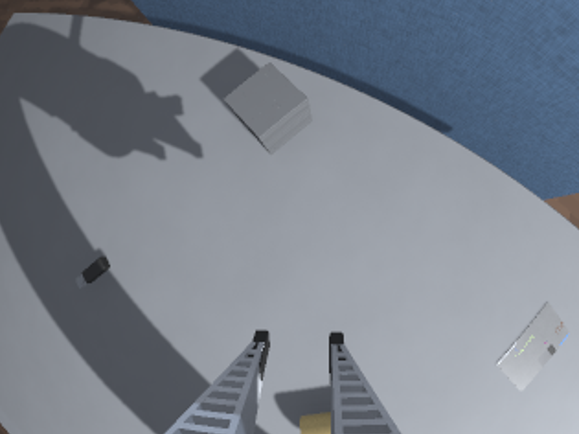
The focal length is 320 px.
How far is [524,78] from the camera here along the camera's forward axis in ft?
1.187

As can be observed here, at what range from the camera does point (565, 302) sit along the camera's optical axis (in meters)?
0.239

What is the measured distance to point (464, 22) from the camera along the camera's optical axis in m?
0.347

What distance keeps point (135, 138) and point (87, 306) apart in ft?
0.641

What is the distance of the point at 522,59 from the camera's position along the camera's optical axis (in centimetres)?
33.3

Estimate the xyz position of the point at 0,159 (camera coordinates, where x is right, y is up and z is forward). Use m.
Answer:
(-0.456, 0.110, 0.362)

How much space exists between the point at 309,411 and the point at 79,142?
39.9 centimetres

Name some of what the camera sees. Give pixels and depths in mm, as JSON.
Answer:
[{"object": "card", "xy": [533, 348], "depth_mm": 240}, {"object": "cube", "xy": [271, 107], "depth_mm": 247}, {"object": "plug", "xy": [92, 273], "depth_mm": 302}]

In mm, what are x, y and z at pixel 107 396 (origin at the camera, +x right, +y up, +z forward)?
(-226, -204, 301)

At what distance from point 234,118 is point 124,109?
0.463 feet

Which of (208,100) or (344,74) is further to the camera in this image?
(344,74)

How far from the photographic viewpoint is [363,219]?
27.8 centimetres

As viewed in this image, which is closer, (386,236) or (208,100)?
(386,236)

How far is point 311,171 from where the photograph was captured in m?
0.288

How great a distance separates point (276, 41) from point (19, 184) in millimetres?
597

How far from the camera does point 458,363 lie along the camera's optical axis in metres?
0.252

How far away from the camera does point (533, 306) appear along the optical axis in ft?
0.805
